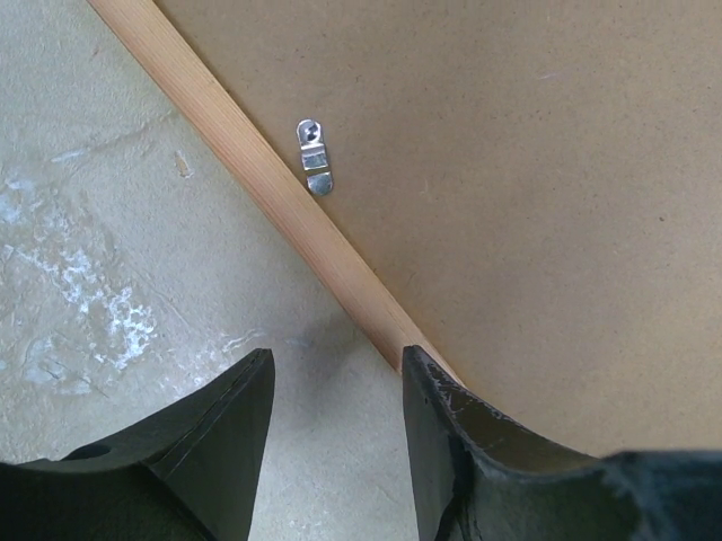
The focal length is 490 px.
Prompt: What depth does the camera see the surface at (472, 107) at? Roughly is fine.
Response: Approximately 17 cm.

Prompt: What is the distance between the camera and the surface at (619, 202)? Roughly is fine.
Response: Approximately 18 cm.

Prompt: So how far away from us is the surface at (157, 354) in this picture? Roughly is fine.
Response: Approximately 17 cm.

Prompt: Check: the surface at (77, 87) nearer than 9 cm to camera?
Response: No.

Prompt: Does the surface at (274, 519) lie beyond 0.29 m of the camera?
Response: No.

